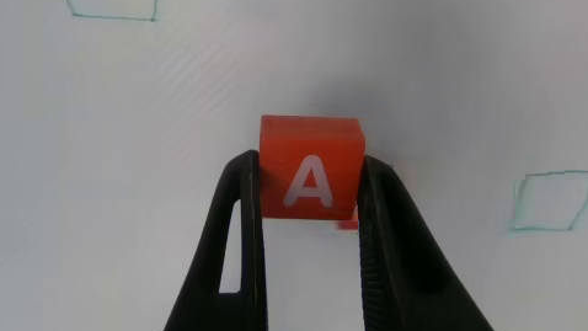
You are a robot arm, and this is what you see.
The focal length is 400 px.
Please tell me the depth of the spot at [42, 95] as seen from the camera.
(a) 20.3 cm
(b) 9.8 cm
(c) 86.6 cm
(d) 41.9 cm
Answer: (a) 20.3 cm
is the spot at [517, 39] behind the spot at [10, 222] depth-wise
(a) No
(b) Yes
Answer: (a) No
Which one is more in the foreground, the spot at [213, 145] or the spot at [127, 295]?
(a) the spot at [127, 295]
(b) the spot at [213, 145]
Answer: (b) the spot at [213, 145]
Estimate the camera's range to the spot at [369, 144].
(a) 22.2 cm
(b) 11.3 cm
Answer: (a) 22.2 cm
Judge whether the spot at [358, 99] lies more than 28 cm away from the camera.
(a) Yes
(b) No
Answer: (b) No
